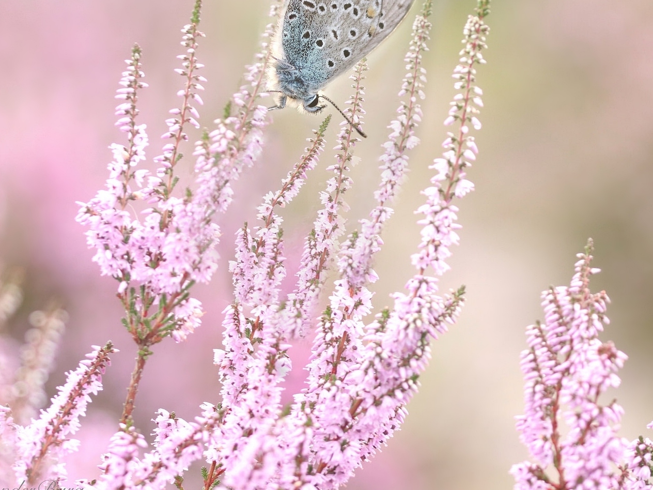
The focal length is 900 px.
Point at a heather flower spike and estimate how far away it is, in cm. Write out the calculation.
Location: (55, 418)
Opposite edges: (14, 471), (112, 346)
Apparent span = √((112 − 14)² + (471 − 346)²) = 159 px
True span ≈ 1.6 cm
Distance = focal length × true span / apparent span = 900 × 1.6 / 159 = 9.1 cm
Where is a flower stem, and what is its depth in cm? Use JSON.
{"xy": [134, 385], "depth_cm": 9.2}
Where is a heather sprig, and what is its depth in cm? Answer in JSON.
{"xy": [167, 214], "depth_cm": 9.7}
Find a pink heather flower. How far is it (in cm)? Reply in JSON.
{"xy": [392, 157], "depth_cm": 10.0}
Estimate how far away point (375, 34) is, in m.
0.131
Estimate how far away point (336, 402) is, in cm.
9.0
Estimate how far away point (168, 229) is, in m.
0.096
